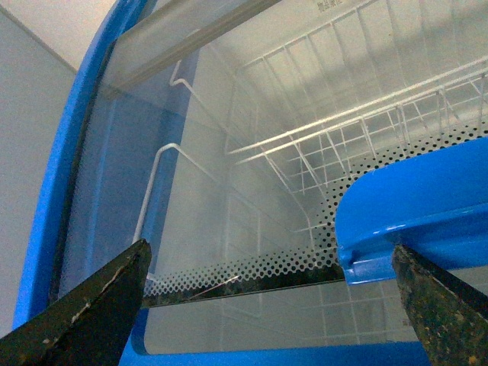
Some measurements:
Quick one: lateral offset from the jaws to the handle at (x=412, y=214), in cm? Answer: 4.2 to the right
